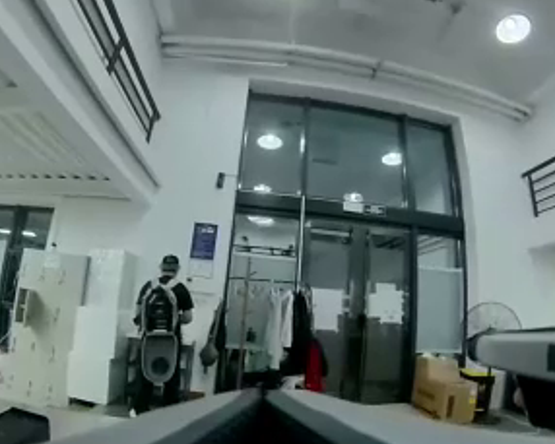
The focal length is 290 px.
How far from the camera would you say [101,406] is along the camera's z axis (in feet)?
7.728

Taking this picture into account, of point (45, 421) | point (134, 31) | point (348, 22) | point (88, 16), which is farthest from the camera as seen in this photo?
point (348, 22)

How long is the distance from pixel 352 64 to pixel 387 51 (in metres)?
0.664

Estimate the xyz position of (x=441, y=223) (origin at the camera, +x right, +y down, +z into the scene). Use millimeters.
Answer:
(2517, -5, 4240)

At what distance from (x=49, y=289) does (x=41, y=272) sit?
23.5 centimetres

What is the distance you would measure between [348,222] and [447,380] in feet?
7.933

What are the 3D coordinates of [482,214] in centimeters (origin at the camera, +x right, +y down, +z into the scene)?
(315.8, -17.3, 409.0)

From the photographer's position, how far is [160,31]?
3.743m

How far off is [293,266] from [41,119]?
10.641 ft

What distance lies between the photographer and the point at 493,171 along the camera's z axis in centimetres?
435.9

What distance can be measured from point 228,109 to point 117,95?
2.054 meters

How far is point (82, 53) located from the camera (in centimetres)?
159.5

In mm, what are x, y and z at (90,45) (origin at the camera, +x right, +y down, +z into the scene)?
(-1255, -1248, 1663)

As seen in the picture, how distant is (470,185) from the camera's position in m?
4.224

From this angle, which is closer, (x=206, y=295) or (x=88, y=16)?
(x=88, y=16)

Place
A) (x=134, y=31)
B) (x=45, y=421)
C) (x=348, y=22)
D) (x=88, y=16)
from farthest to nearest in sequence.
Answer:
1. (x=348, y=22)
2. (x=134, y=31)
3. (x=88, y=16)
4. (x=45, y=421)

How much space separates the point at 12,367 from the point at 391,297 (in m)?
4.906

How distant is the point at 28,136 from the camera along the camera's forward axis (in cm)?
241.6

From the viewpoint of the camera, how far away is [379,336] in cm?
371.1

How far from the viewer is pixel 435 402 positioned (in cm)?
286.9

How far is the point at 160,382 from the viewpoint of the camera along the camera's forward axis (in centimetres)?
230.0

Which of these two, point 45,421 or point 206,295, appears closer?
point 45,421

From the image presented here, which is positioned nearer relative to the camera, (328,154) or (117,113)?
(117,113)
